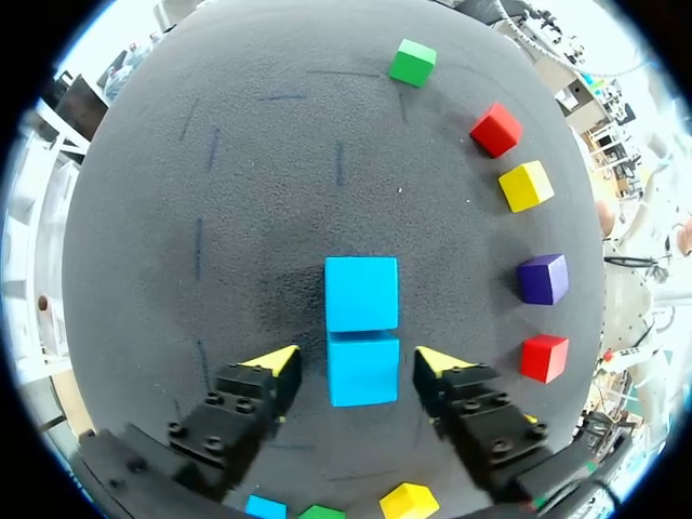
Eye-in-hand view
1. What's the spatial distance between the spot at (449, 355) and the spot at (440, 176)? Answer in mm.
115
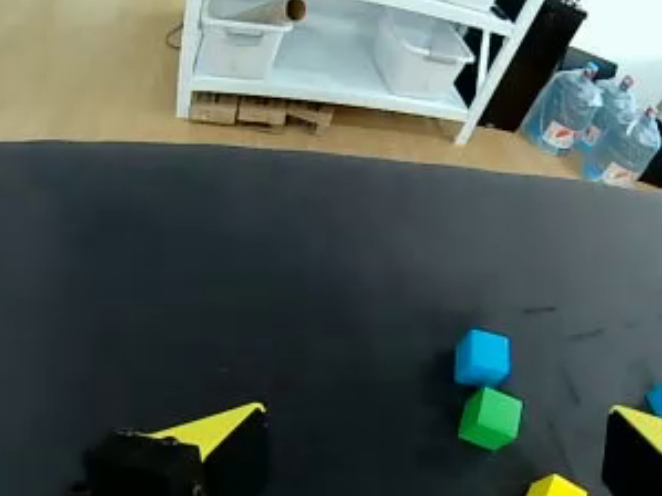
2. What's the spatial distance between the spot at (153, 5) and the spot at (477, 94)? Answer in mm.
1706
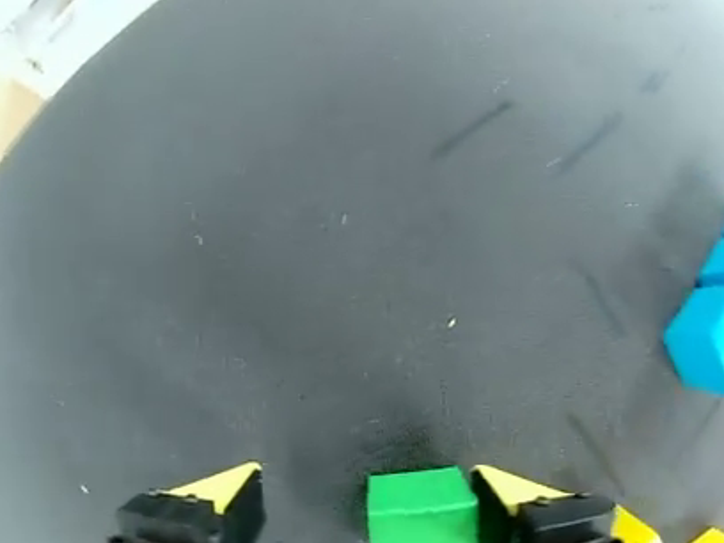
3. What's the spatial distance between the spot at (181, 50) and the spot at (162, 132)? Answer in mm.
48
